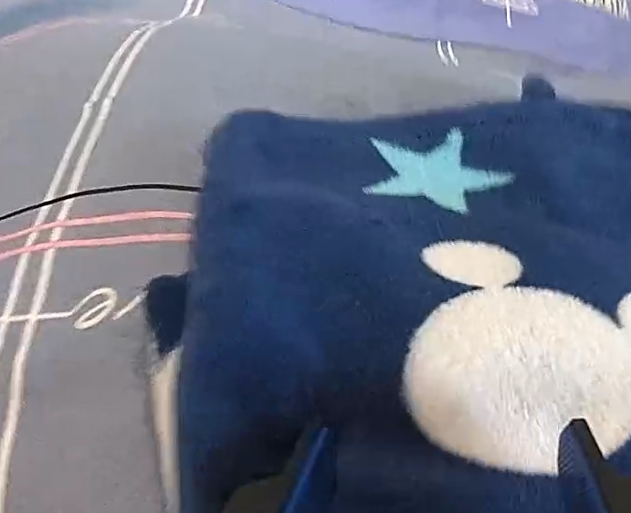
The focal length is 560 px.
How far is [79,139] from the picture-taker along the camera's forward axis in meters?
0.29

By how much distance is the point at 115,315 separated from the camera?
19.5 cm

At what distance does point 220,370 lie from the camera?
128 mm

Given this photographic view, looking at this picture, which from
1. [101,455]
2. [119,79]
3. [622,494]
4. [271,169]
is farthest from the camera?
[119,79]

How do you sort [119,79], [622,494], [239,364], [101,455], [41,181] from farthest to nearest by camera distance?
[119,79] > [41,181] > [101,455] > [239,364] > [622,494]

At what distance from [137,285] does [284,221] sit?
7.3cm

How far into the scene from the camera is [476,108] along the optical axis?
0.782 ft

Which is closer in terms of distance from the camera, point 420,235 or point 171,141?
point 420,235

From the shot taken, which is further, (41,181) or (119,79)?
(119,79)

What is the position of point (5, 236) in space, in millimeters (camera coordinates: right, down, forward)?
(-148, -11, 236)

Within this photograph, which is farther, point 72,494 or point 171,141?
point 171,141

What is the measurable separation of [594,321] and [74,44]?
0.45m

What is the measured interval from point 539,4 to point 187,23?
1.705ft

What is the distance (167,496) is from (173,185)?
0.14 m

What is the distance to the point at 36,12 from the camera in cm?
50.2

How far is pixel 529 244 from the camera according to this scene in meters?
0.18

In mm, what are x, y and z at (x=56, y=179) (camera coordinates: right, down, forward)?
(-134, -40, 263)

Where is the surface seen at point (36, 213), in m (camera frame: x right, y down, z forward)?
(-0.134, -0.022, 0.244)

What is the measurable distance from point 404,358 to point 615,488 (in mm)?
64

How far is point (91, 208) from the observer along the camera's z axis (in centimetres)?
24.0

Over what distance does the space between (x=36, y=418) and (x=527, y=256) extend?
16.9 centimetres

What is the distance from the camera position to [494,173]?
214 mm

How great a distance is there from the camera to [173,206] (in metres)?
0.24
